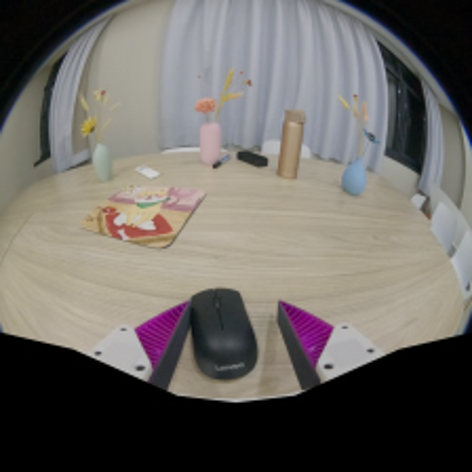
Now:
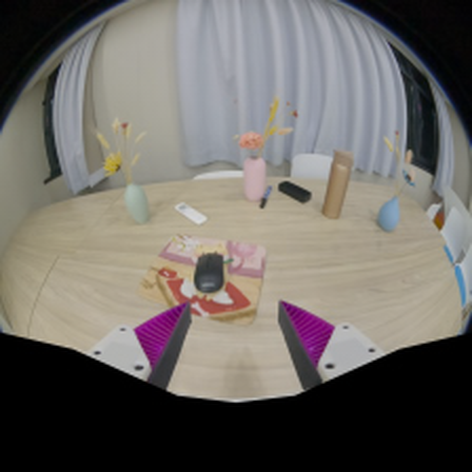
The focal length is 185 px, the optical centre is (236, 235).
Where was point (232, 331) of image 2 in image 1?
[145, 254]
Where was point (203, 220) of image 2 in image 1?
[155, 175]
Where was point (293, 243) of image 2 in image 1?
[237, 191]
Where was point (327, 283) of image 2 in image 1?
[268, 222]
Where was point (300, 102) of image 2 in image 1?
[273, 90]
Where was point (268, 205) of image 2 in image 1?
[222, 167]
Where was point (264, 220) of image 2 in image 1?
[213, 175]
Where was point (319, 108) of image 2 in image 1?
[293, 97]
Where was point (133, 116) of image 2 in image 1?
[119, 102]
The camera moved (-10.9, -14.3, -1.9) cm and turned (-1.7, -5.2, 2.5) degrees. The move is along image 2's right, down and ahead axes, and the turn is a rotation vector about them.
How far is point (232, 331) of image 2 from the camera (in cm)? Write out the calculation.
Same point in image 1: (145, 254)
Lens distortion: too large to triangulate
Depth by eye ≈ 29.3 cm
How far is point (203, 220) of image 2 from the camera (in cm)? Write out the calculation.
Same point in image 1: (155, 175)
Lens distortion: too large to triangulate
Depth by eye ≈ 53.0 cm
